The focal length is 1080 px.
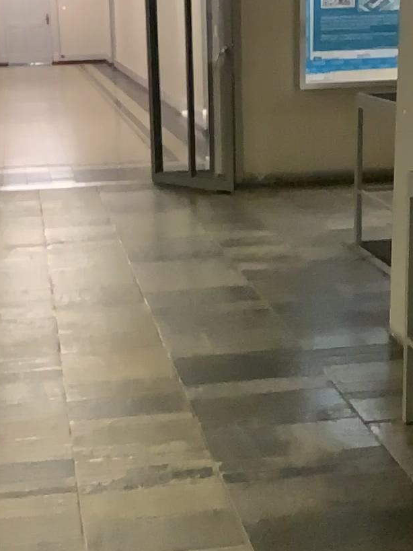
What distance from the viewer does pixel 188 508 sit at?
125 inches

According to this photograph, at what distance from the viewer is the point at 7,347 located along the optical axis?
4.64m

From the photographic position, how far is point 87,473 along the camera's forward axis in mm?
3426

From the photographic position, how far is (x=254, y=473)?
341cm

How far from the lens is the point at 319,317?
4.93m

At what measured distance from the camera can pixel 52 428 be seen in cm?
378
